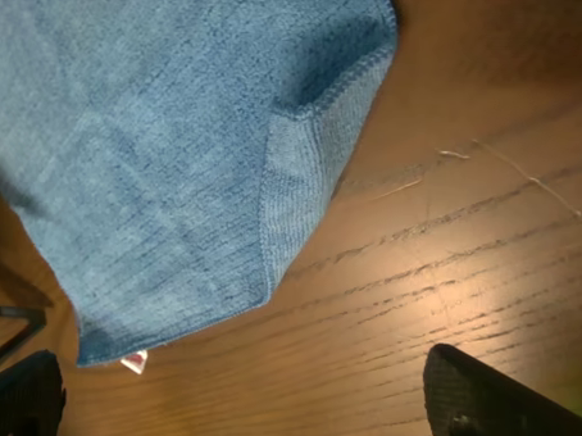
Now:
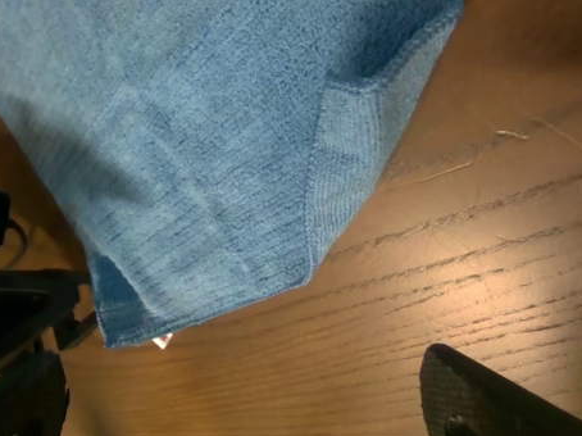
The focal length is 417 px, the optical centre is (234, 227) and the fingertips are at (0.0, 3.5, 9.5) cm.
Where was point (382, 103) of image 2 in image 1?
[318, 128]
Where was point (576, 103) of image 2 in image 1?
[507, 126]
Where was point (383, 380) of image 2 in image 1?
[352, 392]
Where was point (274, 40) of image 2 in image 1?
[231, 70]
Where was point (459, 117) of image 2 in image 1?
[405, 139]
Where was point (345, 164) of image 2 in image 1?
[292, 186]
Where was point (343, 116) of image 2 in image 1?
[285, 140]
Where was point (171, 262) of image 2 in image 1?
[139, 283]
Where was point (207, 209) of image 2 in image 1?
[173, 230]
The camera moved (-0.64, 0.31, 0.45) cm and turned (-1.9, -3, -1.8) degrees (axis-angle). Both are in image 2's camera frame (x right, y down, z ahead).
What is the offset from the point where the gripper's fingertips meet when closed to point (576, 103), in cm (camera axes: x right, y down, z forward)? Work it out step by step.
Match in image 1: (507, 126)
Lens distortion: small
Without the rotation = (507, 126) rotated by (1.9, 3, 1.8) degrees = (545, 117)
Disparity in x = 545 - 576 = -31 px
Pixels from centre = 545 - 234 = 311 px
Depth = (focal length · move right - pixels from centre · move ahead) / disparity = (417 · (-0.64) - 311 · 0.45) / (-31) = (-266.88 - 139.95) / (-31) = -406.83 / (-31) = 13.1 cm
Right of the camera ≈ 10.9 cm
Down from the camera ≈ -4.0 cm
Offset = (right, down, depth) - fingertips = (10.9, -4.0, 13.1) - (0.0, 3.5, 9.5) = (10.9, -7.5, 3.6) cm
Between the fingers? no
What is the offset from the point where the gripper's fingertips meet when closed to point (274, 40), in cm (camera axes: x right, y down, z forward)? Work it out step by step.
Match in image 1: (231, 70)
Lens distortion: small
Without the rotation = (231, 70) rotated by (1.9, 3, 1.8) degrees = (258, 54)
Disparity in x = 258 - 274 = -16 px
Pixels from centre = 258 - 234 = 24 px
Depth = (focal length · move right - pixels from centre · move ahead) / disparity = (417 · (-0.64) - 24 · 0.45) / (-16) = (-266.88 - 10.8) / (-16) = -277.68 / (-16) = 17.4 cm
Right of the camera = (x - centre x) · depth / focal length = (274 - 234) · 17.4 / 417 = 1.7 cm
Down from the camera = (y - centre y) · depth / focal length = (40 - 227) · 17.4 / 417 = -7.8 cm
Offset = (right, down, depth) - fingertips = (1.7, -7.8, 17.4) - (0.0, 3.5, 9.5) = (1.7, -11.3, 7.9) cm
Between the fingers? no
